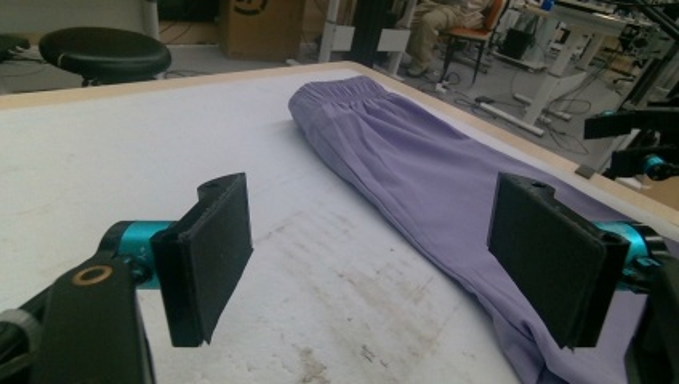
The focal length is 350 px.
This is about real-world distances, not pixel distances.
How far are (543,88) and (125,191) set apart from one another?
8.843ft

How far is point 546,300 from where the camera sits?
0.08 m

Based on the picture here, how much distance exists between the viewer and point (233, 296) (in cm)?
19.1

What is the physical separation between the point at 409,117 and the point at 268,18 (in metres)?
2.30

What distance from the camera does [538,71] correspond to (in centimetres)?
380.4

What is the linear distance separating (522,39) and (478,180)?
13.276ft

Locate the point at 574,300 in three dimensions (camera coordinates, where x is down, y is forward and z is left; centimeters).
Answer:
(2.3, 7.3, -5.0)

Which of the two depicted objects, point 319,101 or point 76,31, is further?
point 76,31

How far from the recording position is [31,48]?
184.7cm

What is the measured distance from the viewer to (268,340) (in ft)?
0.57

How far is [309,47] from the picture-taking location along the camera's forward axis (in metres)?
2.84

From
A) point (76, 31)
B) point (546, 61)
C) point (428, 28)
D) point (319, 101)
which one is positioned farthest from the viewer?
point (546, 61)

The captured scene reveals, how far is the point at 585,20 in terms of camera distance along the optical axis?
1.01 m

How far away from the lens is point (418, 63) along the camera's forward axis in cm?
291.5

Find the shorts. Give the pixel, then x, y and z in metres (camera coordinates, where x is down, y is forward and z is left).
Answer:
(417, 168), at (-0.021, 0.319, -0.071)

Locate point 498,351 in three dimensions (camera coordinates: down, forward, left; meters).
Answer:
(0.092, 0.198, -0.091)

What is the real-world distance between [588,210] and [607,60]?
13.544 feet

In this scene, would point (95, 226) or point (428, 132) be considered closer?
point (95, 226)
